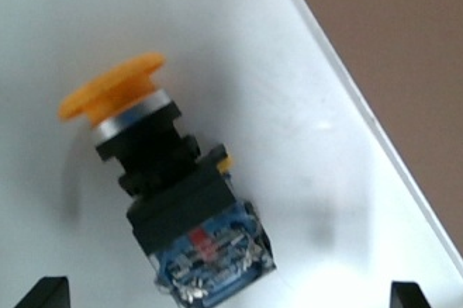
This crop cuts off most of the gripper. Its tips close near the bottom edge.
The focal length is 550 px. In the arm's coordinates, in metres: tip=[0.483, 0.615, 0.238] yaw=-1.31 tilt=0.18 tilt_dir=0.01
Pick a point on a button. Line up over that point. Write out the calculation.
Button: at (165, 180)
Spot straight below the gripper: (235, 287)
Gap right in the picture ≈ -0.021 m
Gap up in the picture ≈ 0.034 m
Picture right, in the arm's axes = (cos(yaw), sin(yaw)) = (cos(-1.31), sin(-1.31)) = (0.258, -0.966)
Picture up, in the arm's axes = (-sin(yaw), cos(yaw)) = (0.966, 0.258)
Move = gap right × picture right + gap up × picture up = -0.021 × (0.258, -0.966) + 0.034 × (0.966, 0.258) = (0.027, 0.029) m
Goal = tip + move = (0.483, 0.615) + (0.027, 0.029) = (0.510, 0.644) m
Distance to move = √(0.027² + 0.029²) = 0.040 m
Lined up before the move (within 0.02 m)? 0.040 ≥ 0.02, so no
